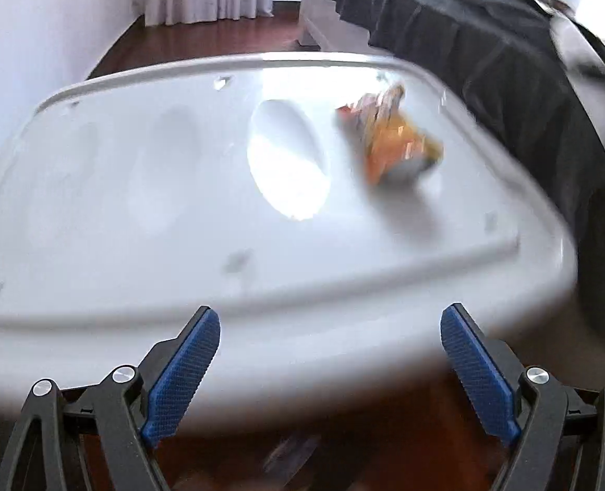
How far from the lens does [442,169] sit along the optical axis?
29.9cm

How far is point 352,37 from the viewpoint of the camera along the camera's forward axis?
790mm

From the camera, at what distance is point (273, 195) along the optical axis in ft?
0.84

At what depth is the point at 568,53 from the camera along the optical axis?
0.471 feet

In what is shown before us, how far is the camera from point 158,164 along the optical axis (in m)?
0.27

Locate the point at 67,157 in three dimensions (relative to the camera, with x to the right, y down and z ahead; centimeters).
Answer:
(-25.7, -8.9, 26.9)

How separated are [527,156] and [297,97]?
0.30 m

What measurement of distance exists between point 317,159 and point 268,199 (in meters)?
0.07

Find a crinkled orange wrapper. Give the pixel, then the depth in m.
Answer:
(392, 133), 0.254 m

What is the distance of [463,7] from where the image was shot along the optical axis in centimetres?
36.6

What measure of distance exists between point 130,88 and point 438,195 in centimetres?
40.9

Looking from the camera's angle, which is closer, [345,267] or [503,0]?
[345,267]

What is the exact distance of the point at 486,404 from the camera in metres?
0.07

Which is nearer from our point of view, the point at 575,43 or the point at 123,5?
the point at 575,43

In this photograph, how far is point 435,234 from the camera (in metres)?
0.25

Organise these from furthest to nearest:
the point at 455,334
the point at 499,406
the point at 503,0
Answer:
the point at 503,0 > the point at 455,334 > the point at 499,406

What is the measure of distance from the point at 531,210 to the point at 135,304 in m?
0.37

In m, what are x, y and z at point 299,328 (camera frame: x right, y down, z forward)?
(-0.002, 0.051, 0.192)

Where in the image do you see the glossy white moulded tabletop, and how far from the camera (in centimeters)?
(121, 200), 24.1 centimeters
